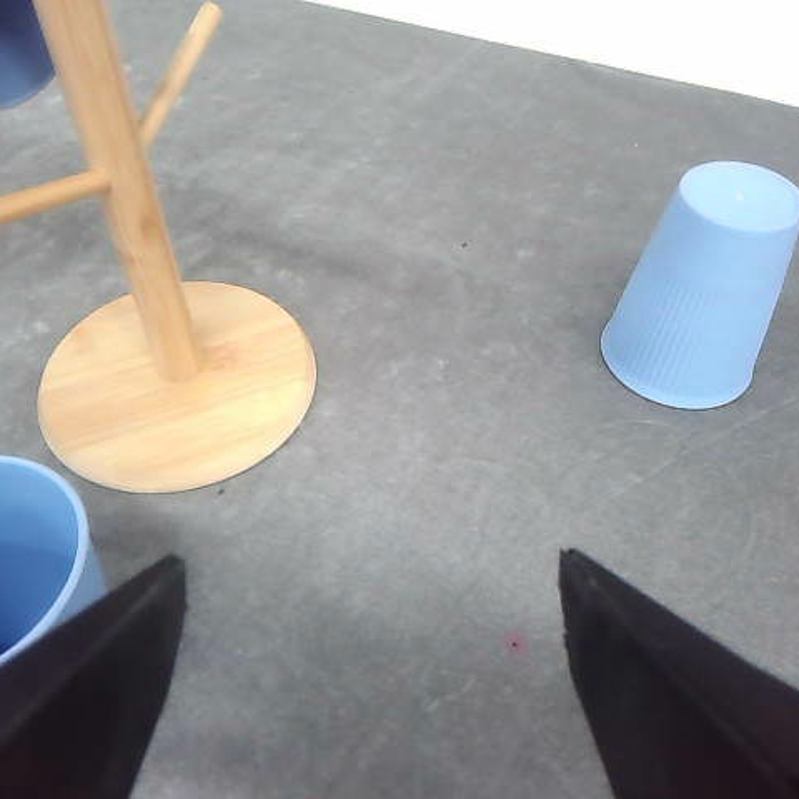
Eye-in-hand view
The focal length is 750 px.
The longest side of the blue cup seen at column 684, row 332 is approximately 0.125 metres.
